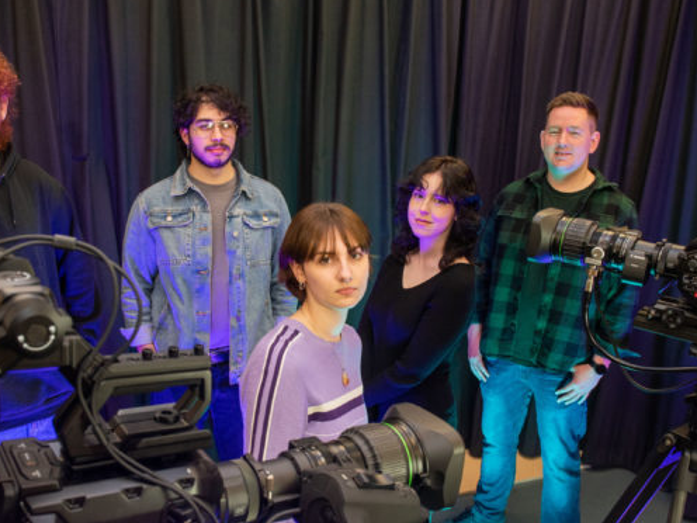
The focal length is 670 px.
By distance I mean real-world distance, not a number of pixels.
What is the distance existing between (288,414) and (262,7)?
2201mm

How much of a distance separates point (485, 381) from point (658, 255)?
110cm

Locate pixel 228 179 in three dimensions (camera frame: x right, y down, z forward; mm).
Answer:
(-438, -296, 2425)

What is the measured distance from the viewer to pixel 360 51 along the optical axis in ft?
10.5

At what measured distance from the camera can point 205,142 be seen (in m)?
2.31

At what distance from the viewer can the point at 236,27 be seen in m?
2.99

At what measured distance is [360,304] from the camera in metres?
3.37

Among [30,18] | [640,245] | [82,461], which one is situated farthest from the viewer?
[30,18]

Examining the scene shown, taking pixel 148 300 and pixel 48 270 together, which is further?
pixel 148 300

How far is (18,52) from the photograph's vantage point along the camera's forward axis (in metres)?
2.60

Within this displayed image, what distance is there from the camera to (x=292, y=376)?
1461mm

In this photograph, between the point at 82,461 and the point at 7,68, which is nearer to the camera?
the point at 82,461

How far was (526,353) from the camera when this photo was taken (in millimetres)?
2557

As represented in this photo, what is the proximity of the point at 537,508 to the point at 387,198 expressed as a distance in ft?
5.20

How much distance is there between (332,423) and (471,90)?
2.30 meters

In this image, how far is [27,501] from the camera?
728 millimetres

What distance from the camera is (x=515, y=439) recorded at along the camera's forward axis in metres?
2.68

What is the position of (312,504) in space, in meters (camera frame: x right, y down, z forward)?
(-0.05, 0.34, 0.92)

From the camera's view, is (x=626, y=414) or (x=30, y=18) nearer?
(x=30, y=18)

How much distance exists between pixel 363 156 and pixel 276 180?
1.42 feet

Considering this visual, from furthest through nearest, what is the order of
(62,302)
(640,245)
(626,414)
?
(626,414)
(62,302)
(640,245)

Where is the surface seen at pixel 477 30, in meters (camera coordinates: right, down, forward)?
(0.60, -1.10, 3.36)

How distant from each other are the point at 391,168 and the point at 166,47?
120cm
